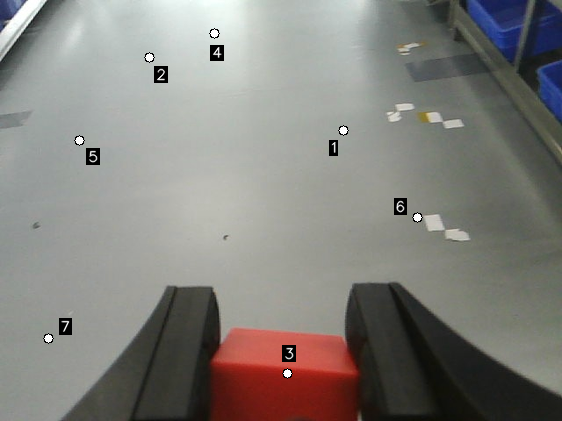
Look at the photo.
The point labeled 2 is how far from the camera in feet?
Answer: 8.0 feet from the camera.
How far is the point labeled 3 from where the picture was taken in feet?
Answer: Roughly 0.3 feet from the viewpoint.
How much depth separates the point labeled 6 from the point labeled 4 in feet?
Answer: Roughly 3.7 feet.
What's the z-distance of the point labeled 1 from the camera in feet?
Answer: The camera is 5.8 feet from the point labeled 1.
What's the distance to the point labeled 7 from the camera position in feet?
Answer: Estimated at 4.2 feet.
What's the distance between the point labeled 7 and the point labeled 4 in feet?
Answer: Roughly 6.2 feet.
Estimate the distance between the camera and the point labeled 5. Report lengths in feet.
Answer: 6.4 feet.
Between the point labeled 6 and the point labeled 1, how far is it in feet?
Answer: Around 1.7 feet.
